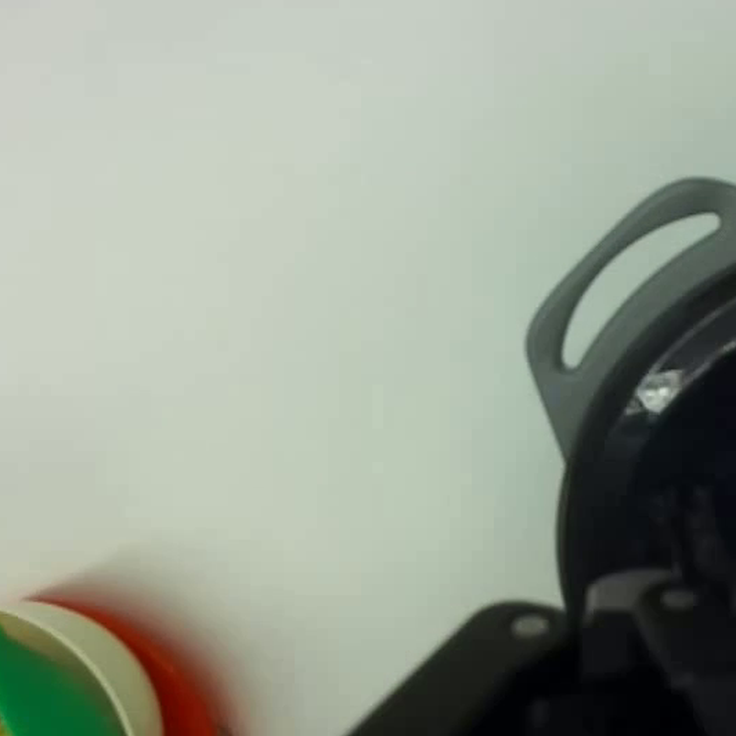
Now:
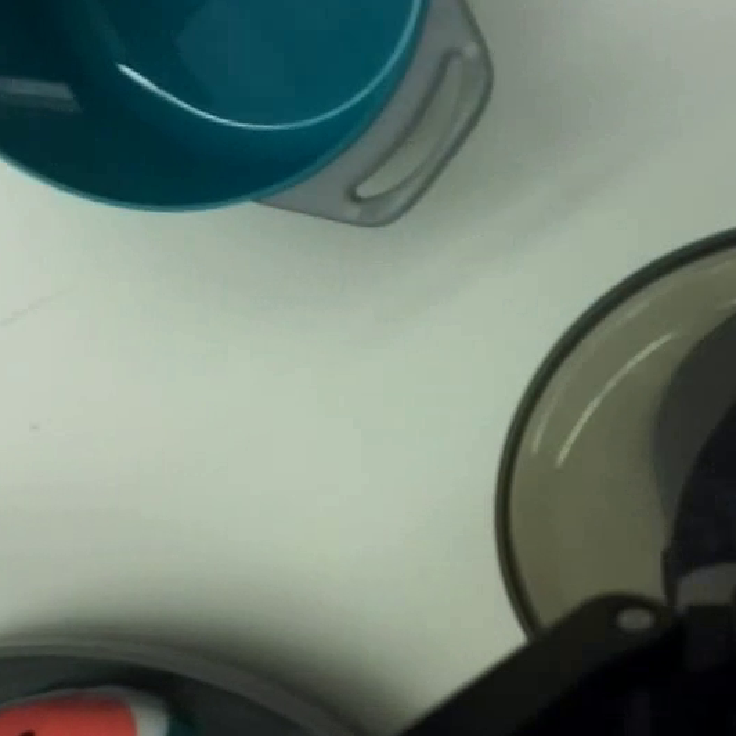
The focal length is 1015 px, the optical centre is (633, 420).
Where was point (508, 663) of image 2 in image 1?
on the gripper
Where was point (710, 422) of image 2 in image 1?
moved
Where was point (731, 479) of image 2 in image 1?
moved
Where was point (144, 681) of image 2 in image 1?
out of view
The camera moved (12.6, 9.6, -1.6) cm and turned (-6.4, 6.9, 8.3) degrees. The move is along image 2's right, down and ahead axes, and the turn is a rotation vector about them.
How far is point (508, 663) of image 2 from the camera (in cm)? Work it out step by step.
Same point in image 1: it moves with the camera, so can't triangulate
Estimated depth ~ 11.3 cm
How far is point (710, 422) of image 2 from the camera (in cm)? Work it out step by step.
Same point in image 1: it moved, so can't triangulate
Estimated depth ~ 18.0 cm
